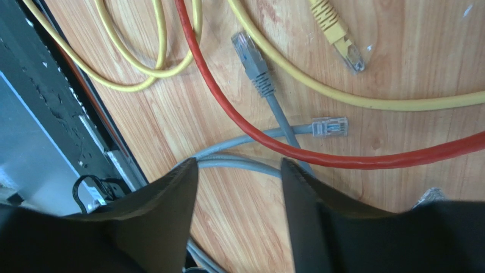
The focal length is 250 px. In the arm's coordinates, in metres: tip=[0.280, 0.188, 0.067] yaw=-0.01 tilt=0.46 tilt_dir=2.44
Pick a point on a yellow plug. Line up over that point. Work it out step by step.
Yellow plug: at (334, 27)
Going straight down, the gripper lands at: (263, 122)
Gap right in the image ≈ 0.039 m
Gap up in the image ≈ 0.071 m
Image right, in the arm's axes = (cos(yaw), sin(yaw)) = (cos(-0.01), sin(-0.01)) = (1.000, -0.010)
Image up, in the arm's axes = (-sin(yaw), cos(yaw)) = (0.010, 1.000)
Move = gap right × image right + gap up × image up = 0.039 × (1.000, -0.010) + 0.071 × (0.010, 1.000) = (0.040, 0.071) m
Target = tip + move = (0.280, 0.188) + (0.040, 0.071) = (0.320, 0.259) m
Distance to move = √(0.040² + 0.071²) = 0.081 m
Lined up before moving (within 0.02 m)? 0.081 ≥ 0.02, so no
